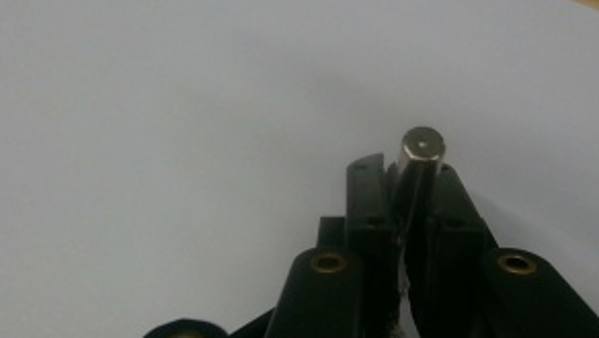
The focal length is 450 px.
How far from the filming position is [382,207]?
0.277 ft

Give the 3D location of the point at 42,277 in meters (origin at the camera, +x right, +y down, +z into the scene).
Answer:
(-0.071, 0.031, 0.133)

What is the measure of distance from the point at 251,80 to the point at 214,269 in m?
0.067

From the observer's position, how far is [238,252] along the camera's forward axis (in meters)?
0.128

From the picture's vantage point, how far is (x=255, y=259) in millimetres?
127

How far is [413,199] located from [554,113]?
82mm

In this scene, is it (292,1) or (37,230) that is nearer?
(37,230)

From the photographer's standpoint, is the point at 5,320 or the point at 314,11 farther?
the point at 314,11

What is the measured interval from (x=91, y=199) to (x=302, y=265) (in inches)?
3.68

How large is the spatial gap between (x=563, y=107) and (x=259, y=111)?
100 millimetres

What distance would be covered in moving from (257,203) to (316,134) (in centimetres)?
3.0

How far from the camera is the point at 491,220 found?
12.2cm

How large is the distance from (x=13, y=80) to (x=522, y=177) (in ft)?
0.582

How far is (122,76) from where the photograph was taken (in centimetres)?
16.6

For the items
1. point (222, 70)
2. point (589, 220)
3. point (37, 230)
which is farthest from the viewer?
point (222, 70)

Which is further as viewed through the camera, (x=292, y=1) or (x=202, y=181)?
(x=292, y=1)

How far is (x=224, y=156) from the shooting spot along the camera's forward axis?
0.474 ft

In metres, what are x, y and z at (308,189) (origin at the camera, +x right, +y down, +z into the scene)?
(0.003, 0.006, 0.135)

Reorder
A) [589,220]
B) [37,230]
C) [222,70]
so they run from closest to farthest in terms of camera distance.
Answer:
[589,220] → [37,230] → [222,70]

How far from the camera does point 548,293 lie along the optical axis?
6.2cm

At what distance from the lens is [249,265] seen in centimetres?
12.6

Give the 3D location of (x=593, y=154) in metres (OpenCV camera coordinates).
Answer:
(0.091, -0.004, 0.128)

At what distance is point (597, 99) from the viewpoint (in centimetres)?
13.7
